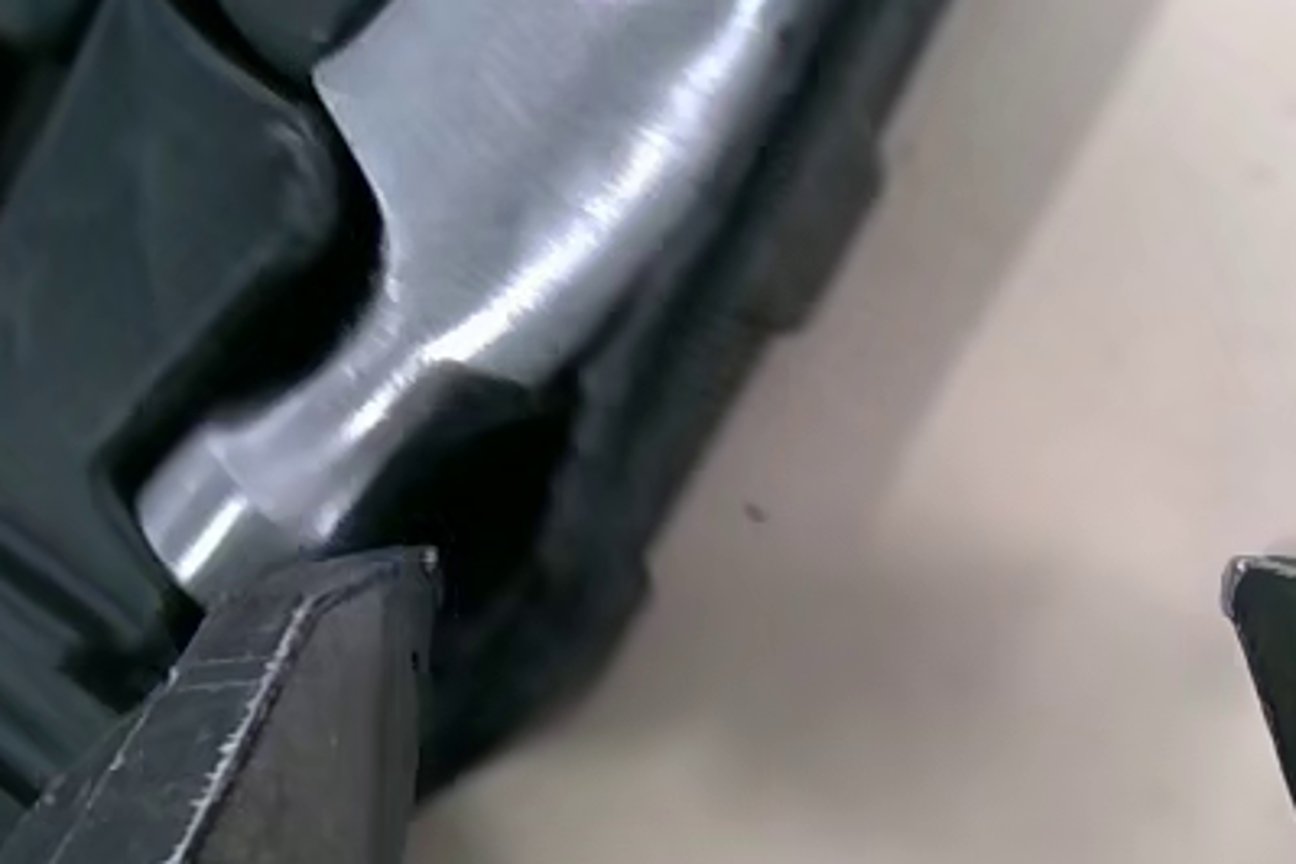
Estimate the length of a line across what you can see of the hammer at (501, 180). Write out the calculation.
True size ≈ 3.6 cm
Edges: (323, 62), (672, 294)
Apparent size = sqrt((672 - 323)^2 + (294 - 62)^2) = 419 px
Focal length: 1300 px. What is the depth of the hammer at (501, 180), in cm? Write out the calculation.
Distance = focal length * true size / apparent size = 1300 * 3.6 / 419 = 11.2 cm
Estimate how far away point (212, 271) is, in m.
0.11
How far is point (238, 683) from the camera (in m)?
0.07
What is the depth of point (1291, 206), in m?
0.11
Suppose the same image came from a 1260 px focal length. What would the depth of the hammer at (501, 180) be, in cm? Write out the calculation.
Distance = focal length * true size / apparent size = 1260 * 3.6 / 419 = 10.8 cm
